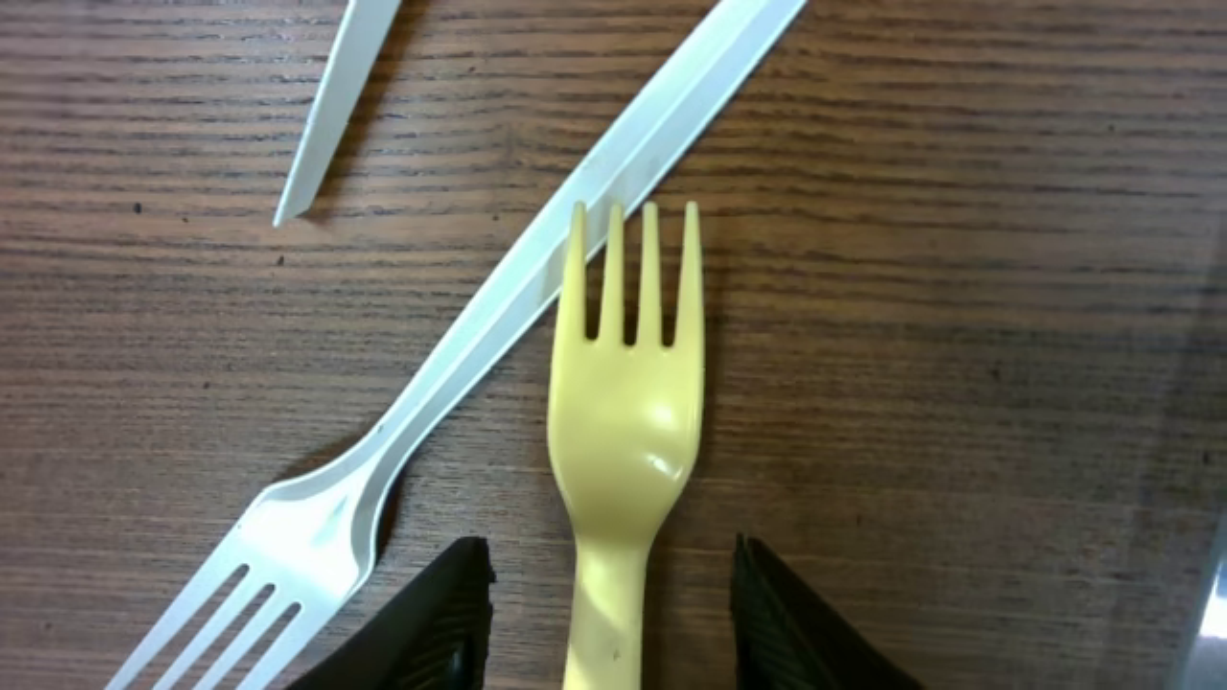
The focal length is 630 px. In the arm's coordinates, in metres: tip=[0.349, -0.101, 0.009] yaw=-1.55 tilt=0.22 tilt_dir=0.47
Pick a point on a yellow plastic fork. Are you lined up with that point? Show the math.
Yellow plastic fork: at (624, 413)
Going straight down, the gripper lands at: (612, 542)
Gap right in the picture ≈ 0.001 m
Gap up in the picture ≈ 0.022 m
Picture right, in the arm's axes = (cos(yaw), sin(yaw)) = (cos(-1.55), sin(-1.55)) = (0.021, -1.000)
Picture up, in the arm's axes = (-sin(yaw), cos(yaw)) = (1.000, 0.021)
Move = gap right × picture right + gap up × picture up = 0.001 × (0.021, -1.000) + 0.022 × (1.000, 0.021) = (0.022, -0.001) m
Target = tip + move = (0.349, -0.101) + (0.022, -0.001) = (0.371, -0.102) m
Length of the move = √(0.022² + (-0.001)²) = 0.022 m
Lined up (within 0.02 m)? 0.022 ≥ 0.02, so no
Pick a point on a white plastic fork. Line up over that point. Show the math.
White plastic fork: at (489, 317)
Going straight down, the gripper lands at: (612, 542)
Gap right in the picture ≈ -0.022 m
Gap up in the picture ≈ 0.034 m
Picture right, in the arm's axes = (cos(yaw), sin(yaw)) = (cos(-1.55), sin(-1.55)) = (0.021, -1.000)
Picture up, in the arm's axes = (-sin(yaw), cos(yaw)) = (1.000, 0.021)
Move = gap right × picture right + gap up × picture up = -0.022 × (0.021, -1.000) + 0.034 × (1.000, 0.021) = (0.034, 0.023) m
Target = tip + move = (0.349, -0.101) + (0.034, 0.023) = (0.383, -0.078) m
Length of the move = √(0.034² + 0.023²) = 0.041 m
Lined up to begin with (within 0.02 m)? 0.041 ≥ 0.02, so no
